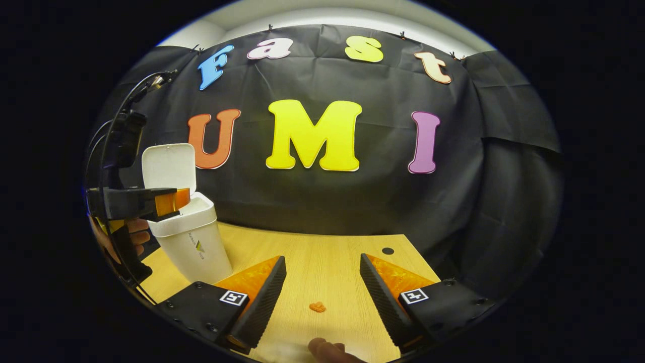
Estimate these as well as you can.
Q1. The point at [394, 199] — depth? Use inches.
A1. Its depth is about 25.5 in.

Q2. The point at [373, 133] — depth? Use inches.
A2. Its depth is about 22.4 in.

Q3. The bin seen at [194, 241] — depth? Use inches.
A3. Its depth is about 11.3 in.

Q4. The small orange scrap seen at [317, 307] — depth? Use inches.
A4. Its depth is about 12.9 in.

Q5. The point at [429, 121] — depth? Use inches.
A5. Its depth is about 21.0 in.

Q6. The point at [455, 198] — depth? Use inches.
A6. Its depth is about 24.3 in.

